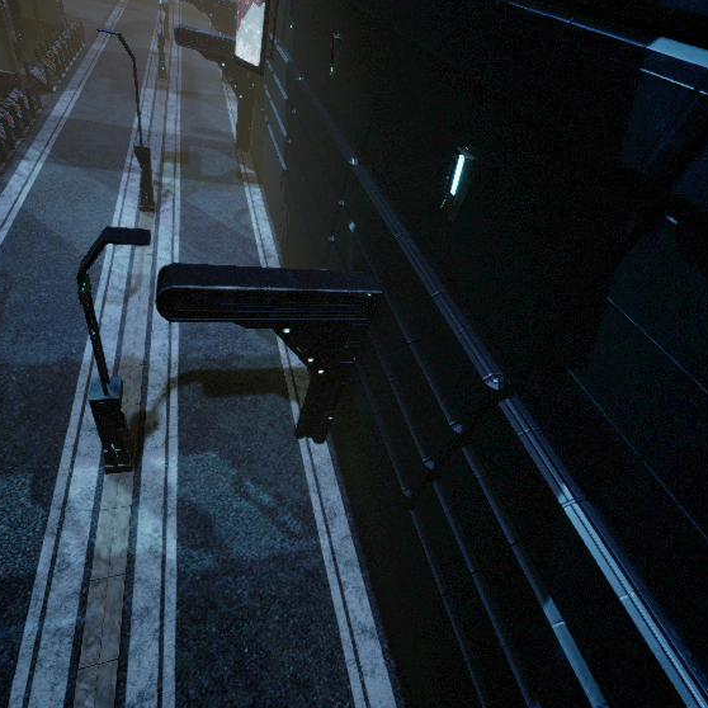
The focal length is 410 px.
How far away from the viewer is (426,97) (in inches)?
235

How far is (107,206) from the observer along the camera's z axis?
48.9ft

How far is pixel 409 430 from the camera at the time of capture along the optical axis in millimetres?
6443

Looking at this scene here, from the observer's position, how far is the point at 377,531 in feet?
26.9

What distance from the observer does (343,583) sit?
840cm

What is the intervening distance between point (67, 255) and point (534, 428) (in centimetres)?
1428

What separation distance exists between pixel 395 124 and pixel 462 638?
25.7ft

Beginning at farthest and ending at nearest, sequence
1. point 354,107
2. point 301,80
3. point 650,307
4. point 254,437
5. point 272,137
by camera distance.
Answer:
point 272,137
point 301,80
point 254,437
point 354,107
point 650,307

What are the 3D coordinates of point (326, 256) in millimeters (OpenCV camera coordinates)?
(-691, -2454, 10067)

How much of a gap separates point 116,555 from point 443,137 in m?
9.08

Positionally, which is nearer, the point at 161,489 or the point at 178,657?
the point at 178,657

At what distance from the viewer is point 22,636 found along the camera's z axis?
21.8 ft

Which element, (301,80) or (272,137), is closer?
(301,80)

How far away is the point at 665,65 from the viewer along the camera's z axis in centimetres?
282

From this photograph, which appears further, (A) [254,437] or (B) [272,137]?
(B) [272,137]

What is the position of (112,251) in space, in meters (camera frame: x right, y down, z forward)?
(-8.05, -3.42, 13.28)

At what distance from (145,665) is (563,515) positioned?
7.03 meters

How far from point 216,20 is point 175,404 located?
1141 inches

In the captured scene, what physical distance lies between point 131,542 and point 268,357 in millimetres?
5619

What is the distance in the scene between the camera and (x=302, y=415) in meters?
9.65

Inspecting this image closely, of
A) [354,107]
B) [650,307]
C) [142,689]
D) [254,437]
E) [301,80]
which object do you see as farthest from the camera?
[301,80]

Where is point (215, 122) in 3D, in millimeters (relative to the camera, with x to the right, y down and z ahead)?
(-8231, -13727, 23251)

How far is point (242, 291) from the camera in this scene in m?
6.18
